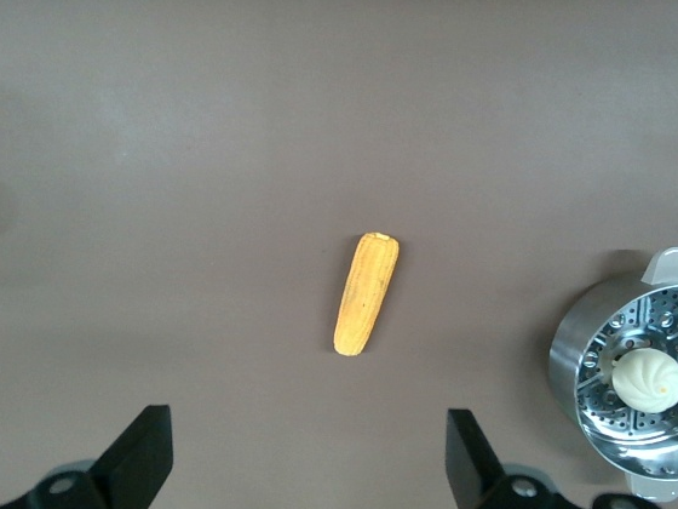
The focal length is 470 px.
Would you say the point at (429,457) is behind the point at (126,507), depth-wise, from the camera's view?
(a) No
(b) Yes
(b)
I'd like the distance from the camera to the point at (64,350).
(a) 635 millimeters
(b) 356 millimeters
(a)
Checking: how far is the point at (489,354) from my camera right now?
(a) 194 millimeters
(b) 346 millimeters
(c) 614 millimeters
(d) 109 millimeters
(c)
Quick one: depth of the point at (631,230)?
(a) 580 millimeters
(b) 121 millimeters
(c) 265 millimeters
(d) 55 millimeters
(a)
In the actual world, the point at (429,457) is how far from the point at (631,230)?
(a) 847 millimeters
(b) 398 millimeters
(b)
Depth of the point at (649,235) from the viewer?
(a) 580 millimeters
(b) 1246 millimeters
(a)
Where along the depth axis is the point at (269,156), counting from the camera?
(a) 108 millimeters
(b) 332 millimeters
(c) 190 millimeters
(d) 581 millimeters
(d)
